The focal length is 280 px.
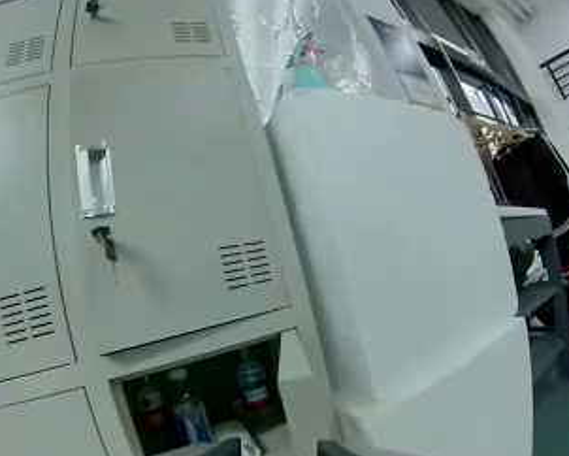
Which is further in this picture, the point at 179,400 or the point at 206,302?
the point at 179,400

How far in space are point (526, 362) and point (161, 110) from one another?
2.970 feet

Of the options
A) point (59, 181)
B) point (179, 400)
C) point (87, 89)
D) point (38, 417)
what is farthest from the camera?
point (179, 400)

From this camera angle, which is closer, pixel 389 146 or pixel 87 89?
pixel 87 89

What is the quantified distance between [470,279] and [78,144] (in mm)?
702

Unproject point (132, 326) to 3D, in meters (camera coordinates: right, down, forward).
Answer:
(-0.181, 0.111, 0.294)

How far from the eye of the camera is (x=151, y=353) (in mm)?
302

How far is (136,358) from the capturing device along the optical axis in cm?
29.3

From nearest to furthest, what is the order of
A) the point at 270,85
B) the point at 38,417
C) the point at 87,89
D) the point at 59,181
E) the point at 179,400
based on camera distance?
the point at 38,417 → the point at 59,181 → the point at 87,89 → the point at 179,400 → the point at 270,85

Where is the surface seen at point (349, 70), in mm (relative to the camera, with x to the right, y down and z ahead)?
(153, -378, 661)

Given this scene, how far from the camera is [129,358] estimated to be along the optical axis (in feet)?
0.950

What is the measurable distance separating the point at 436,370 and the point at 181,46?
0.710 metres

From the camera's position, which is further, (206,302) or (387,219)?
(387,219)

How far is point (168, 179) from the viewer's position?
0.377m

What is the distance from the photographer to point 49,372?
24.7 centimetres

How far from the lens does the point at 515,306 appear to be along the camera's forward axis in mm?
562

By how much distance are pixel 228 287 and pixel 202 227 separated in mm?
89

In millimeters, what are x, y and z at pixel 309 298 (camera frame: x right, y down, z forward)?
(41, 109, 430)

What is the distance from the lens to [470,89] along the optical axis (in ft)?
9.391

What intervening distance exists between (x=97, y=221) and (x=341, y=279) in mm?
334

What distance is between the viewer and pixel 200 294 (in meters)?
0.343

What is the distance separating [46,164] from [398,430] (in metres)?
0.630

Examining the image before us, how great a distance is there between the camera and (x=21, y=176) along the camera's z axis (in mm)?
308
